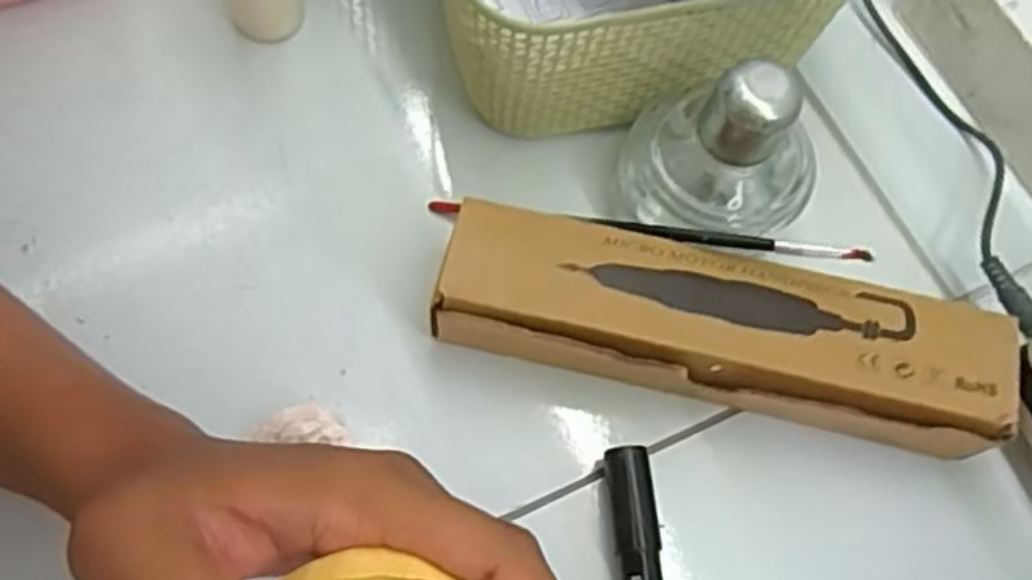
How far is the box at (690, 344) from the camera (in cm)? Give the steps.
Edge pixels: (441, 262), (1020, 399)
Physical size ≈ 23.3 cm
Apparent size = √((1020 − 441)² + (399 − 262)²) = 595 px
Focal length ≈ 880 px
Distance = focal length × physical size / apparent size = 880 × 23.3 / 595 = 34.5 cm
